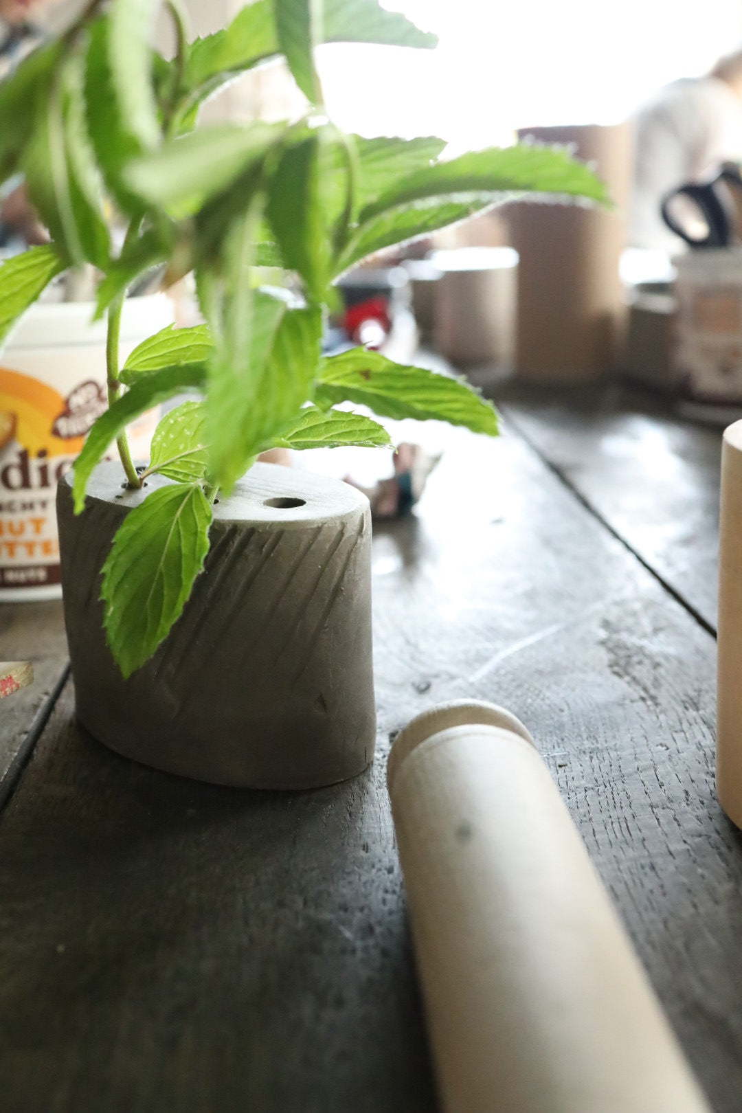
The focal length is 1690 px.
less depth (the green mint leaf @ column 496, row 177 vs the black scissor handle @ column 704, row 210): The green mint leaf.
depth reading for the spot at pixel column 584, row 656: 72.7 centimeters.
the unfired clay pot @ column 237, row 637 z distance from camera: 61.5 centimeters.
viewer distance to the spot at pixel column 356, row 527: 62.2 centimeters.
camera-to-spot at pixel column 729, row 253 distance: 110.3 centimeters.
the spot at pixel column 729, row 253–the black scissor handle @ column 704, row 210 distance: 4.6 centimeters.
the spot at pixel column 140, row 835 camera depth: 61.0 centimeters.
